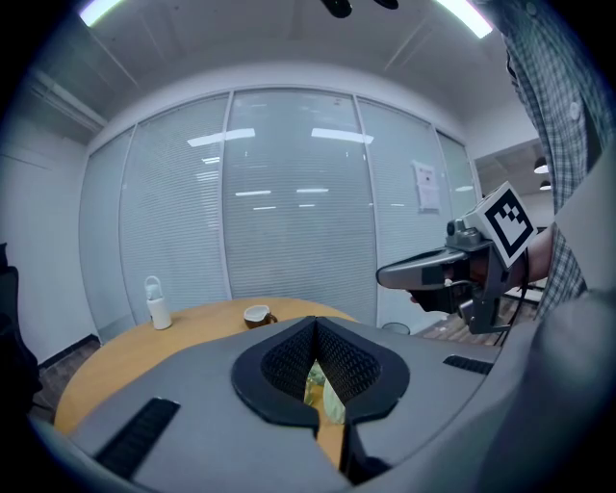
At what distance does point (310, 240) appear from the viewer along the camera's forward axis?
0.957m

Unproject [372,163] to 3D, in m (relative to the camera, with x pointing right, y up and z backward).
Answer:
(0.495, 0.656, -1.028)

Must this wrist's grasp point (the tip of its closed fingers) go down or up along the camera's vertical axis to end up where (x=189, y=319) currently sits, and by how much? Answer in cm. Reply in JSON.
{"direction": "down", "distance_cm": 28.5}

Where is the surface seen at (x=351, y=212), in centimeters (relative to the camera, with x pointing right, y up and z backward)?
(29.0, 23.2, -100.4)

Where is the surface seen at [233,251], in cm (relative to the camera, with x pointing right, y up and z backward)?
(-50.1, -4.5, -87.2)

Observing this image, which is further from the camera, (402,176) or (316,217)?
(402,176)

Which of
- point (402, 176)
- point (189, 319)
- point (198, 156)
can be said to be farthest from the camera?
point (402, 176)

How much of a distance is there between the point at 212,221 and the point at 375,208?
1159 millimetres

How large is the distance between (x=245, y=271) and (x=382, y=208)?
3.585 ft

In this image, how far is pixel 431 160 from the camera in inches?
45.86

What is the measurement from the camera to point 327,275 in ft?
3.238

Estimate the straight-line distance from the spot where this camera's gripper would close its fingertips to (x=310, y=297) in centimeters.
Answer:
91.3

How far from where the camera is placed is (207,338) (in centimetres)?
39.4

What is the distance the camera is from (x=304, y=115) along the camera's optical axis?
3.005 feet

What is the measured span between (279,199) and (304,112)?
2.538 feet

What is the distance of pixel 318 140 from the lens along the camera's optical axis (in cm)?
94.2

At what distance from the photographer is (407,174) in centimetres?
109.7

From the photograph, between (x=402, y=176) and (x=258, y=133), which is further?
(x=402, y=176)

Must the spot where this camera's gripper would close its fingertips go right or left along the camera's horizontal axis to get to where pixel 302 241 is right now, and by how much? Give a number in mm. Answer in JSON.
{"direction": "left", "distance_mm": 63}

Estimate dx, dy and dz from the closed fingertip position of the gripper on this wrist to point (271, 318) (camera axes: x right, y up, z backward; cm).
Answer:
(-14.5, -20.3, -35.6)

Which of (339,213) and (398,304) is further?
(398,304)

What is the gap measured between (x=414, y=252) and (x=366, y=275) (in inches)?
20.88

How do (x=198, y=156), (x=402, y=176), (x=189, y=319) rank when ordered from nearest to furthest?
(x=189, y=319)
(x=198, y=156)
(x=402, y=176)

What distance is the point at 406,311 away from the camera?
3.747 feet

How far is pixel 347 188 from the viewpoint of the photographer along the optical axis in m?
0.993

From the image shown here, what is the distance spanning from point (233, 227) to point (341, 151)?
0.943 m

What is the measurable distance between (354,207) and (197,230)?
109.1 cm
